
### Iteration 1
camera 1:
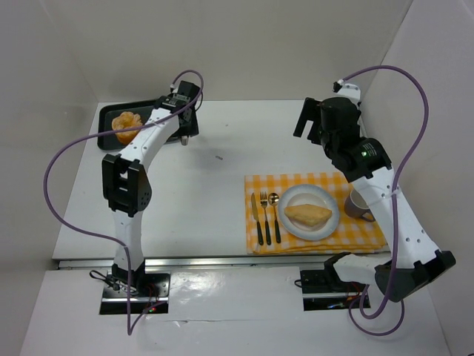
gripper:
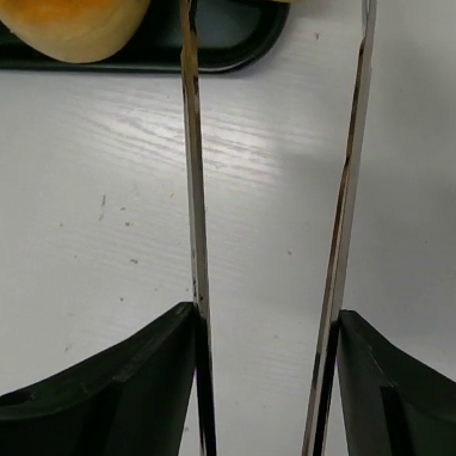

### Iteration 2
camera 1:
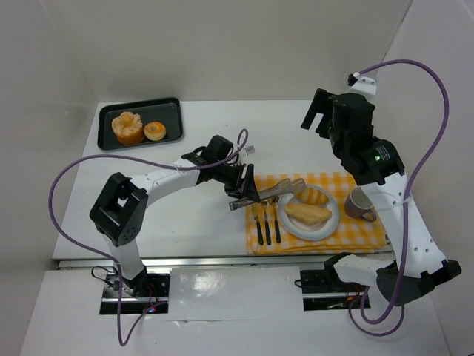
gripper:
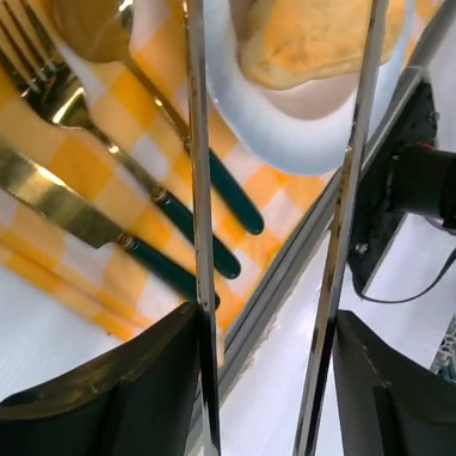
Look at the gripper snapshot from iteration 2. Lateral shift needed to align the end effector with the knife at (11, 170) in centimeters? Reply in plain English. Should be 10.0 cm left.
